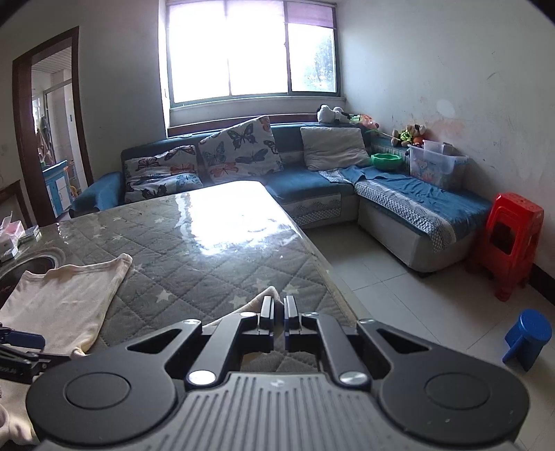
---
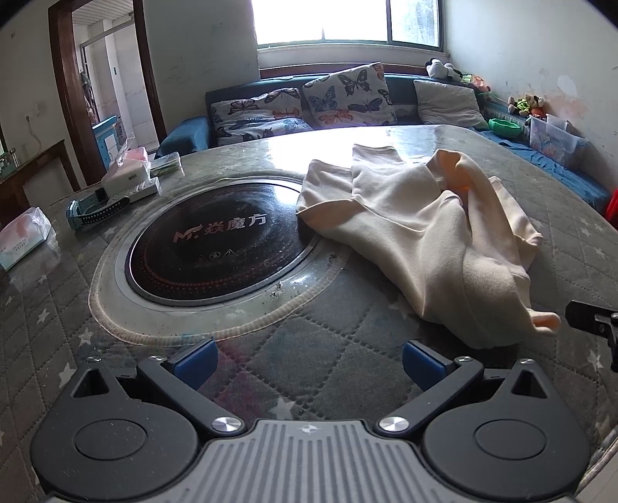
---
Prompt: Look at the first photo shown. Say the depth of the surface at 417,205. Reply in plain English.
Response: Estimated at 1.28 metres.

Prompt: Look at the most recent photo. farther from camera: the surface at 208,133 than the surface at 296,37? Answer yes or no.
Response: No

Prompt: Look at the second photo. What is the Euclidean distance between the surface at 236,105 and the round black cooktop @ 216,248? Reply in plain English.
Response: About 1.77 metres apart.

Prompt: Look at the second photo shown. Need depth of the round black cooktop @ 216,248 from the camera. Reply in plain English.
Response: About 0.29 metres.

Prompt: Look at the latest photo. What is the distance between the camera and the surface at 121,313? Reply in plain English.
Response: I'd estimate 0.23 metres.

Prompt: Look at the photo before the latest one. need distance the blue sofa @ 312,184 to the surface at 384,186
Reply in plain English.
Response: That's roughly 0.49 metres.

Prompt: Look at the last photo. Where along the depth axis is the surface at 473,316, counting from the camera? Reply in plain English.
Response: Depth: 0.15 metres.

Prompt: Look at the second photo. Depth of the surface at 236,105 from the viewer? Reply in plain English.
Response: Looks like 1.63 metres.

